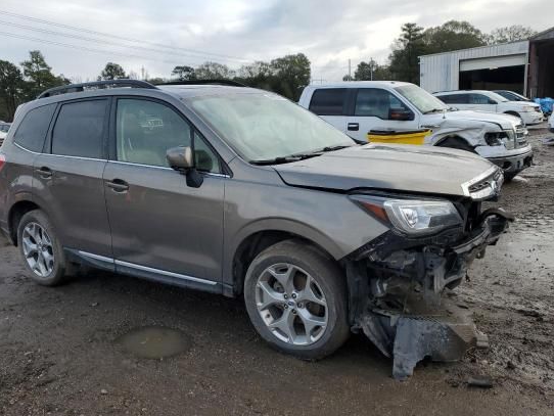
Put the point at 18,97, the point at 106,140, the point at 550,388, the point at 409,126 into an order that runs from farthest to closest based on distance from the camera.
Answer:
1. the point at 18,97
2. the point at 409,126
3. the point at 106,140
4. the point at 550,388

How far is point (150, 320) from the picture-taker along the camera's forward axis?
4100 millimetres

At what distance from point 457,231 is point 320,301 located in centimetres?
95

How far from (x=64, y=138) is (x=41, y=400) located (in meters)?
2.48

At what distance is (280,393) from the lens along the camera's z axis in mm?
2998

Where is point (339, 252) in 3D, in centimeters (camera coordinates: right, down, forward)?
(38, 27, 299)

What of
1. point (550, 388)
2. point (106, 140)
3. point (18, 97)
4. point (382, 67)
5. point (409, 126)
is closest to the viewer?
point (550, 388)

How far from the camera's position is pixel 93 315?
4254 mm

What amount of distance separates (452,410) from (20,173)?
172 inches

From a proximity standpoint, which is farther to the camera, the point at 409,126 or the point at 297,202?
the point at 409,126

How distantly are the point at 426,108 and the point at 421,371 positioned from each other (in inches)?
279

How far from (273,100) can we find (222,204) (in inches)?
59.6

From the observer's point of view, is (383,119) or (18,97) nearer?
(383,119)

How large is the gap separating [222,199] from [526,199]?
6.57m

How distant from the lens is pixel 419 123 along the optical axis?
357 inches

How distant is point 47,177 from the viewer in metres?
4.56

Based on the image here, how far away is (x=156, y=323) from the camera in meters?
4.04

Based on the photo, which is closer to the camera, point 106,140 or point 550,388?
point 550,388

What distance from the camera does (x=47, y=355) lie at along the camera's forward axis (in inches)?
140

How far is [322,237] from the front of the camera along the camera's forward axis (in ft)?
10.00

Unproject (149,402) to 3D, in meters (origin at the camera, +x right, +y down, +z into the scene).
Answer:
(-0.77, 1.18, 2.94)

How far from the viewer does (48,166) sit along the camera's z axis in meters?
4.56

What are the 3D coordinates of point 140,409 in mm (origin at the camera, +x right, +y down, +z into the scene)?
(-811, 1197, 2876)
